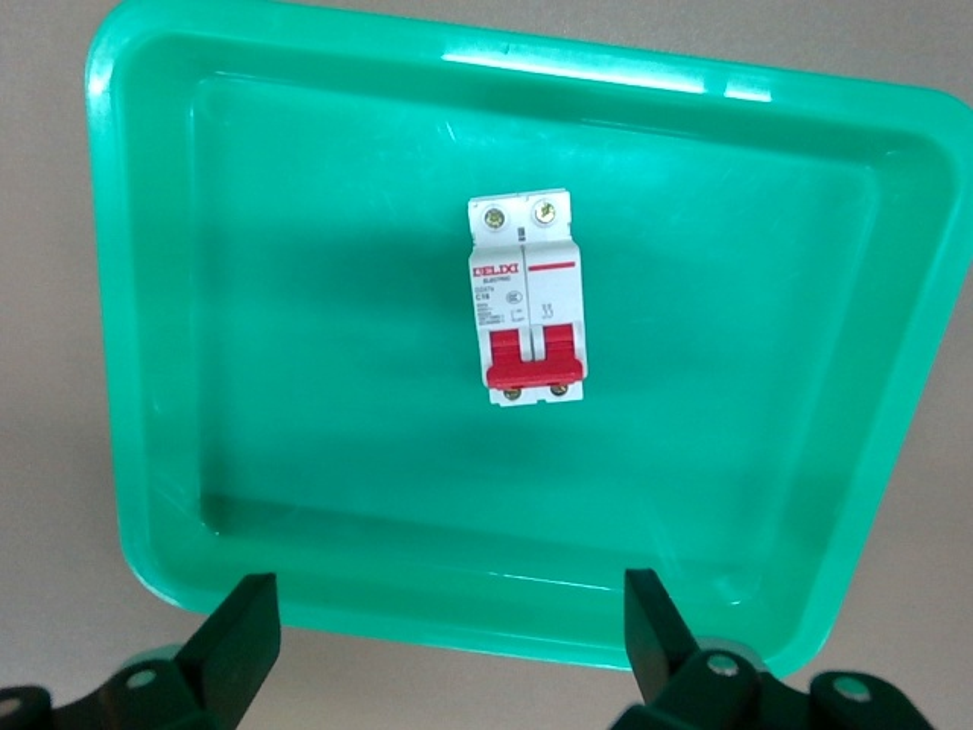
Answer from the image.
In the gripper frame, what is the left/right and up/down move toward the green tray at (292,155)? Left: 70 mm, up: 137 mm
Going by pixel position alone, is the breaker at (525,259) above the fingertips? Yes
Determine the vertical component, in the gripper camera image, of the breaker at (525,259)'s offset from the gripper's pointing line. Up: 91 mm
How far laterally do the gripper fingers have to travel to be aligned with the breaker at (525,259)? Right: 22 mm
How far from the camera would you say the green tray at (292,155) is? Approximately 241 mm
